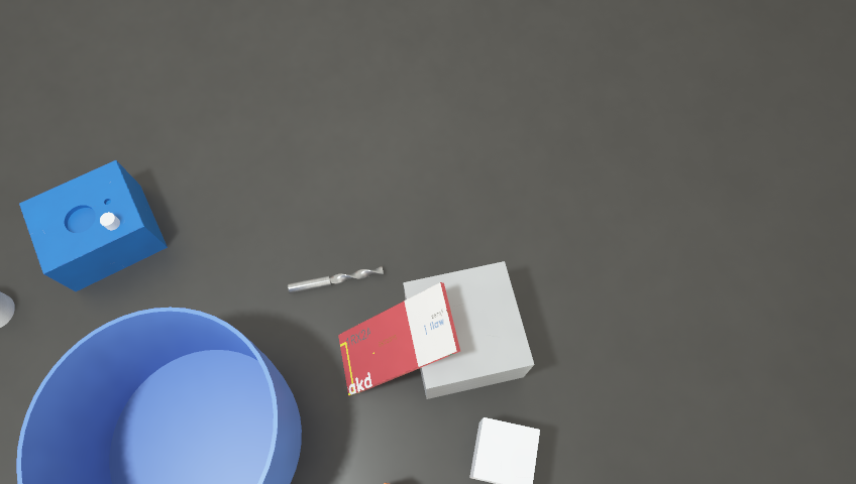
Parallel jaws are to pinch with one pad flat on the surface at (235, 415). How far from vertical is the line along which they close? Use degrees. 0 deg
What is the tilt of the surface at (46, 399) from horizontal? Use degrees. 90 deg
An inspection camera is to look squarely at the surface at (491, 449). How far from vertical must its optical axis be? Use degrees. 0 deg
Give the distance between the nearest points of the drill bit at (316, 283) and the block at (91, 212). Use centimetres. 12.1 cm
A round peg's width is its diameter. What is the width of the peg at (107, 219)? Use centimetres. 1.2 cm
